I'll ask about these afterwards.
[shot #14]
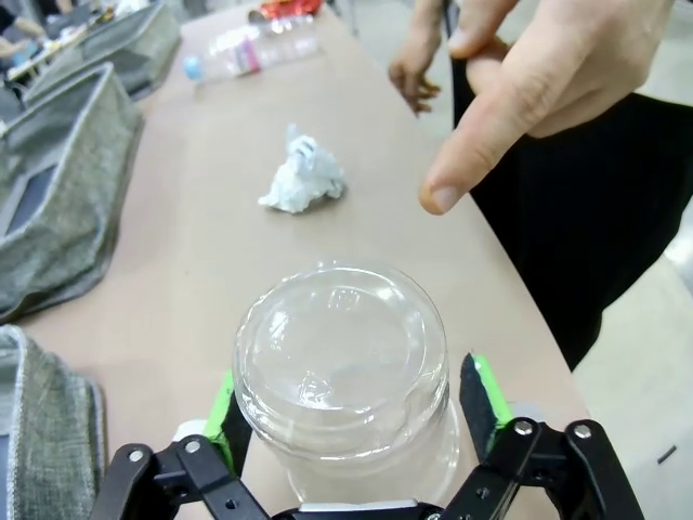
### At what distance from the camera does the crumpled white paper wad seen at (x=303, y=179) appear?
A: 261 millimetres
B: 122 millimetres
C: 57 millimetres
A

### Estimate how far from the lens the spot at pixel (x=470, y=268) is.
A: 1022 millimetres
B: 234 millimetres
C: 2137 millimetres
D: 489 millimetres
B

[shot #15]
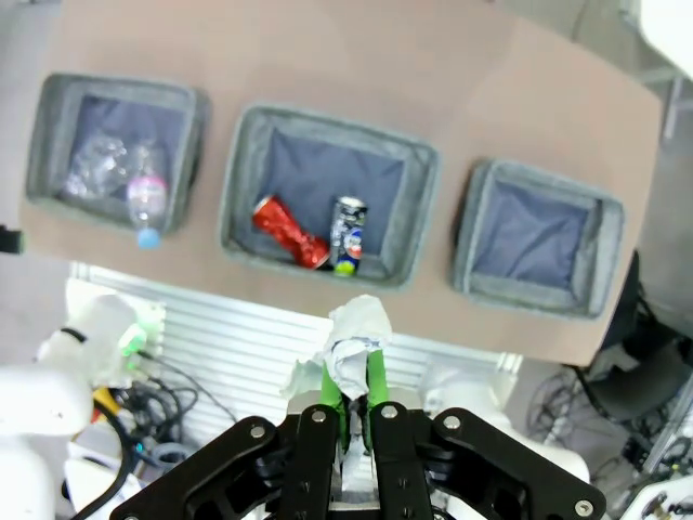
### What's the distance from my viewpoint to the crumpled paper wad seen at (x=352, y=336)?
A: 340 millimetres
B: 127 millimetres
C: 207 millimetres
B

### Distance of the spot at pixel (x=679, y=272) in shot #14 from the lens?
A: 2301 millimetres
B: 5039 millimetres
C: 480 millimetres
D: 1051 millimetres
D

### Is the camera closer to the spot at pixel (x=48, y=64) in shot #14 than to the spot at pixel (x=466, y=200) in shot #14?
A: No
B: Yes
A

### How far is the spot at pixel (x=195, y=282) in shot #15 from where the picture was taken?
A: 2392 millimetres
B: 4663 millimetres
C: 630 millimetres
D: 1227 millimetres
C

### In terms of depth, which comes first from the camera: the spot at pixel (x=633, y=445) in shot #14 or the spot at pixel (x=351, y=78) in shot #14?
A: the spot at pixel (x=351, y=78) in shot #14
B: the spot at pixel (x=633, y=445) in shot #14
A

